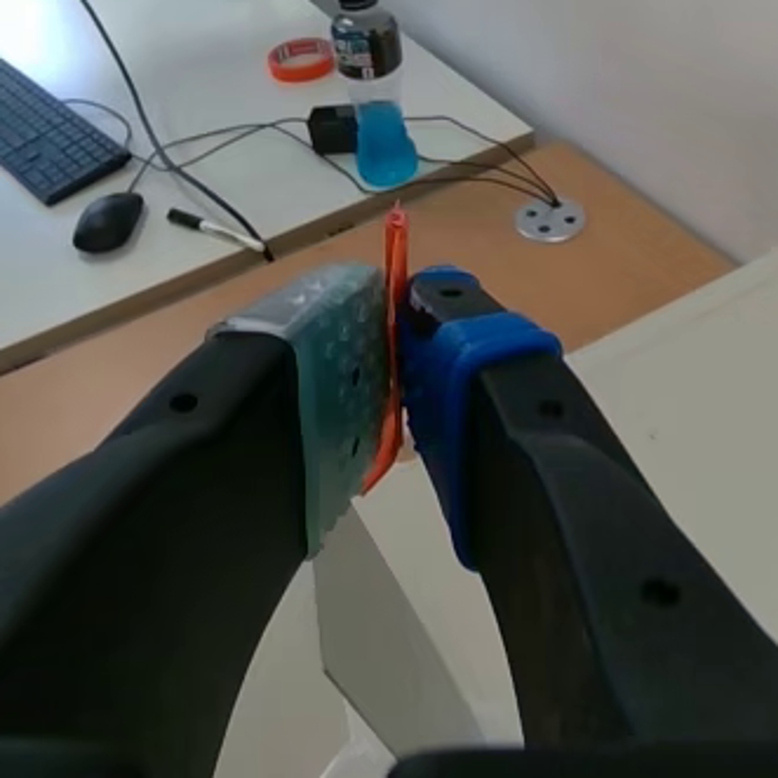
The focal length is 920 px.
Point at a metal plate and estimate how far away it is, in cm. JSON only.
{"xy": [546, 224], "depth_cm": 97.5}
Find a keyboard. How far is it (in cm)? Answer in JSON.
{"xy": [55, 153], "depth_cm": 111.9}
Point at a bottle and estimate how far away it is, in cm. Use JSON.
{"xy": [367, 38], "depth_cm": 92.0}
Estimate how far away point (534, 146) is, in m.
1.105
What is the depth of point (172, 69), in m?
1.283
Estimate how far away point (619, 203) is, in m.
0.993
